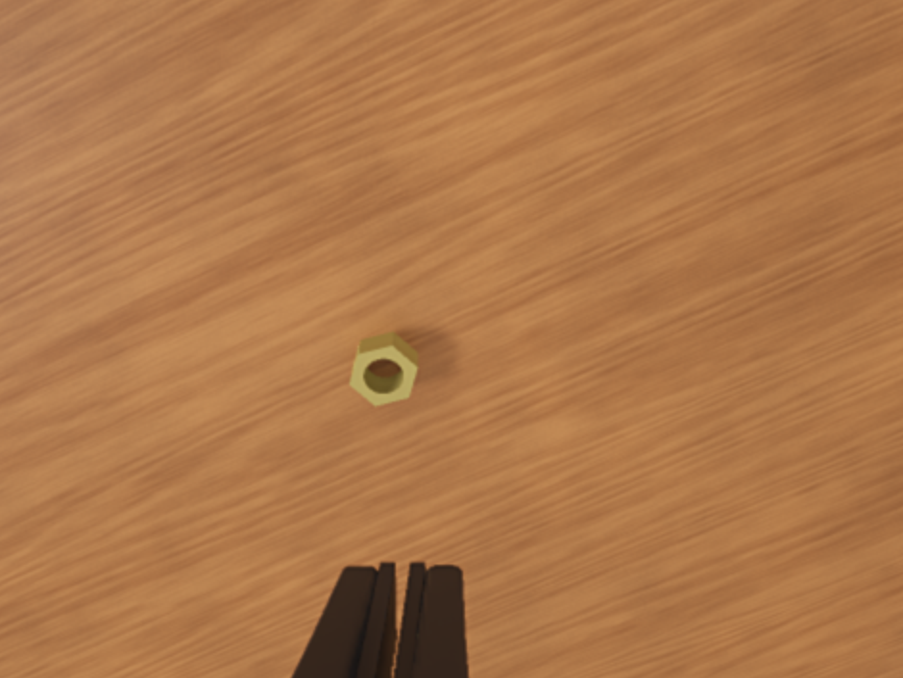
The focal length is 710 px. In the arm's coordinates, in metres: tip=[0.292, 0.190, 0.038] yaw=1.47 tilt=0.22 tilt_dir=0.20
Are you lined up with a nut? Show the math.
Nut: pixel (381, 385)
Going straight down, the gripper lands at: (412, 274)
Error right in the picture ≈ -0.011 m
Error up in the picture ≈ -0.037 m
Picture right, in the arm's axes = (cos(yaw), sin(yaw)) = (cos(1.47), sin(1.47)) = (0.101, 0.995)
Picture up, in the arm's axes = (-sin(yaw), cos(yaw)) = (-0.995, 0.101)
Move = error right × picture right + error up × picture up = -0.011 × (0.101, 0.995) + (-0.037) × (-0.995, 0.101) = (0.036, -0.015) m
Goal = tip + move = (0.292, 0.190) + (0.036, -0.015) = (0.328, 0.175) m
Distance to move = √(0.036² + (-0.015)²) = 0.039 m
Lined up (within 0.02 m)? 0.039 ≥ 0.02, so no
